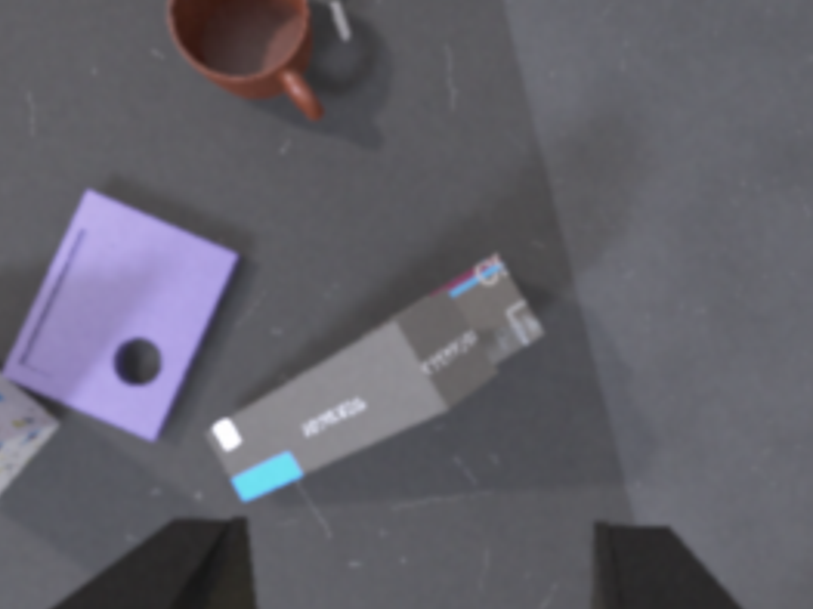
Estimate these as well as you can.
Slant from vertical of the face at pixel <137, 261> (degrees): 90
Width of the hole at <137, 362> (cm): 3
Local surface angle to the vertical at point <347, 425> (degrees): 40
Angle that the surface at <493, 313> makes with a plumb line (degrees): 90
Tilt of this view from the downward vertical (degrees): 0
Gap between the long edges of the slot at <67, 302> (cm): 2
